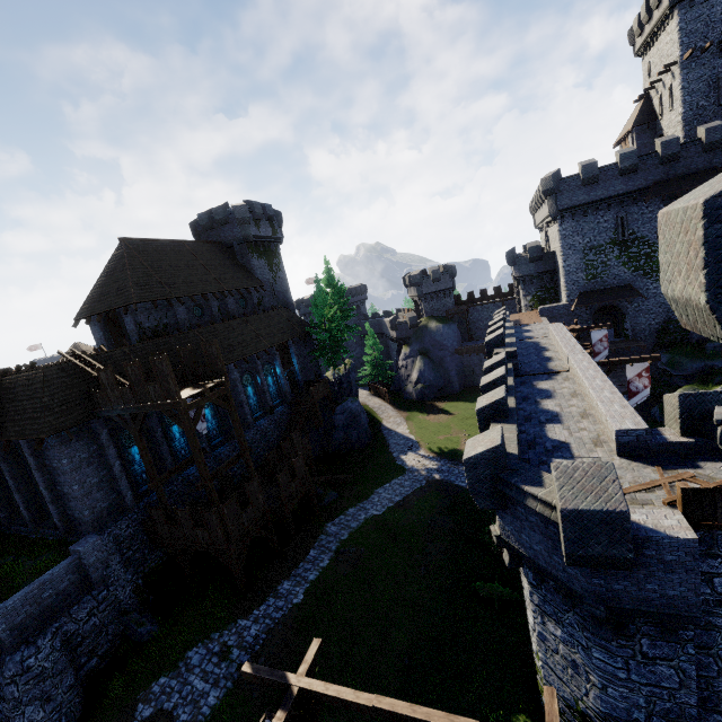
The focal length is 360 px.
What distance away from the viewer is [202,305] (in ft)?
104

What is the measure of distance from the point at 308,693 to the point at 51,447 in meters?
17.6

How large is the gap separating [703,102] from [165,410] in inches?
2076

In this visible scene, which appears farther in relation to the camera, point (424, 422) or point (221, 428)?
point (424, 422)

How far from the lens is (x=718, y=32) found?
3281cm

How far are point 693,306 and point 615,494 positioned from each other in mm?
5293

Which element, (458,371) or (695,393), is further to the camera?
(458,371)

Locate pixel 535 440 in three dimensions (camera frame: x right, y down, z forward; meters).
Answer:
(7.01, 3.20, 14.52)

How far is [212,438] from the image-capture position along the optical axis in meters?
27.3

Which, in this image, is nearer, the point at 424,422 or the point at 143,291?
the point at 143,291

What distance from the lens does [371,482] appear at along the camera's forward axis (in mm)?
32531

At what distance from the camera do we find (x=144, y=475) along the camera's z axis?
874 inches

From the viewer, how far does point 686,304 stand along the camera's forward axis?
16.0 ft

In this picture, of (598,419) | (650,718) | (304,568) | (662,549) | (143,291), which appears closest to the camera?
(662,549)

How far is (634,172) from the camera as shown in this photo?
108 ft

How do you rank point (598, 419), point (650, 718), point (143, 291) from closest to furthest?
point (650, 718) < point (598, 419) < point (143, 291)

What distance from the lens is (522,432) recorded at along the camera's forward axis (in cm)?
1540

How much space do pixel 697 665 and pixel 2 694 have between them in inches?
974

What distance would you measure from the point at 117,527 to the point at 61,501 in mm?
3277

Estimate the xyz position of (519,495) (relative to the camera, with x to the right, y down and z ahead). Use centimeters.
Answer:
(456, 388, 1039)

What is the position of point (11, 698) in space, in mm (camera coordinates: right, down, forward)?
(-14107, 13652, 14586)

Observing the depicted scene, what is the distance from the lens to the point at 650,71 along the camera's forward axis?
40125 millimetres

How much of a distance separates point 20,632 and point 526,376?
27.7m
